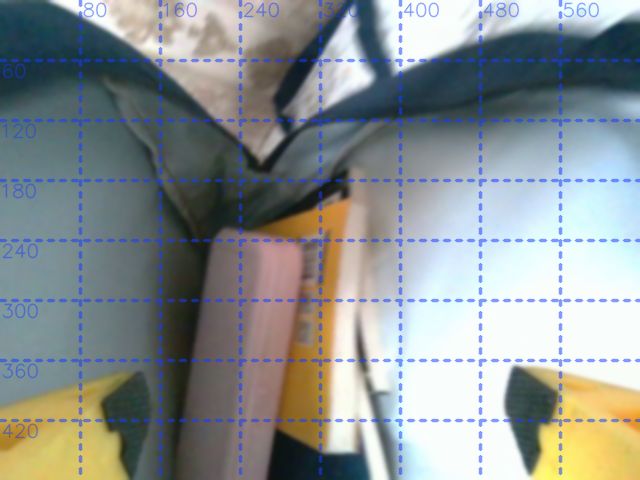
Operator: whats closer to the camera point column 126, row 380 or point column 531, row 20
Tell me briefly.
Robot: Should be point column 126, row 380.
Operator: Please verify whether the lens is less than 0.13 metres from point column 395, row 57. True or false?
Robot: False.
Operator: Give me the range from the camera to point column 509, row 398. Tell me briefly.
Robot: Estimated at 0.094 metres.
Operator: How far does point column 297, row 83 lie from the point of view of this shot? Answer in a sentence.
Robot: It's roughly 0.424 metres from the lens.
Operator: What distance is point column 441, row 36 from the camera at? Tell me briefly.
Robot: Around 0.267 metres.
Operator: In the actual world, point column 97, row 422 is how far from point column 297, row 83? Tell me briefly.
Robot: Close to 0.406 metres.
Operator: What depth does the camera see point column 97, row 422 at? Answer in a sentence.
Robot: The camera is 0.074 metres from point column 97, row 422.
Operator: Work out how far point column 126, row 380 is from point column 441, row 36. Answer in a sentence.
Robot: That's roughly 0.279 metres.
